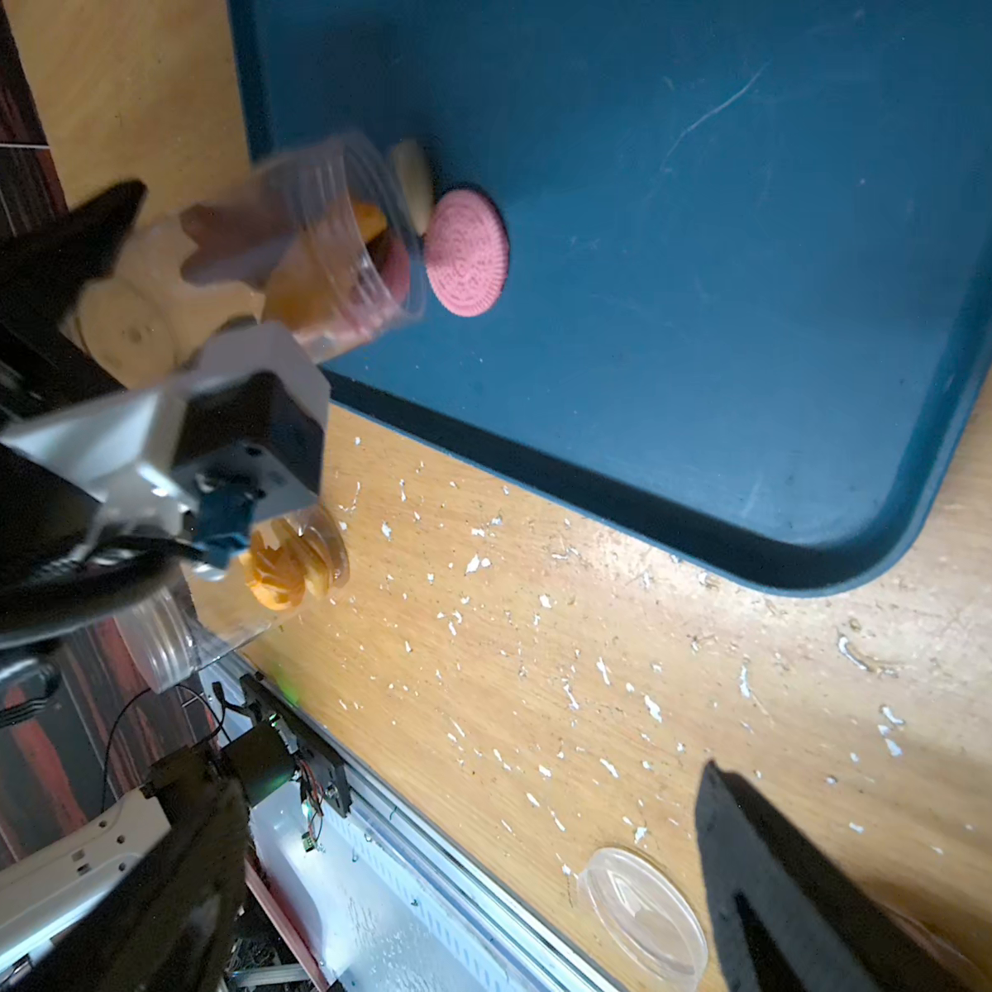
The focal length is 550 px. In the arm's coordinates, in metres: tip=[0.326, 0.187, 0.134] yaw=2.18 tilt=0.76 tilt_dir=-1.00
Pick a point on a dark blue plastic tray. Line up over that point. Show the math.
Dark blue plastic tray: at (778, 183)
Going straight down, the gripper lands at: (740, 534)
Gap right in the image ≈ -0.009 m, ignoring height (the point only appears right of the landing spot because of the viewpoint)
Gap up in the image ≈ 0.093 m
Image right, in the arm's axes = (cos(yaw), sin(yaw)) = (cos(2.18), sin(2.18)) = (-0.572, 0.820)
Image up, in the arm's axes = (-sin(yaw), cos(yaw)) = (-0.820, -0.572)
Move = gap right × image right + gap up × image up = -0.009 × (-0.572, 0.820) + 0.093 × (-0.820, -0.572) = (-0.071, -0.061) m
New position = tip + move = (0.326, 0.187) + (-0.071, -0.061) = (0.255, 0.126) m
Length of the move = √((-0.071)² + (-0.061)²) = 0.094 m
Lined up before the move (within 0.02 m)? 0.094 ≥ 0.02, so no
